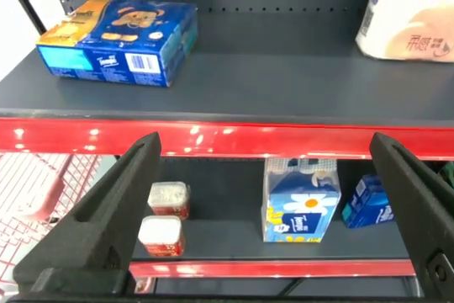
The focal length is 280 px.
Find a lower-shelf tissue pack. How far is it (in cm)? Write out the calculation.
Pixel: (301, 209)
Edge pixels: (263, 200), (340, 200)
Apparent span = 340 - 263 = 77 px
Physical span ~ 14.4 cm
Distance = focal length * physical span / apparent span = 280 * 14.4 / 77 = 52.4 cm
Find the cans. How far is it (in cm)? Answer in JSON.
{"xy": [164, 223], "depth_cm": 59.7}
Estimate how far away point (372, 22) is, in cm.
38.6
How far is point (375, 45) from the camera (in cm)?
39.7
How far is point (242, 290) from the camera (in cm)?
94.4
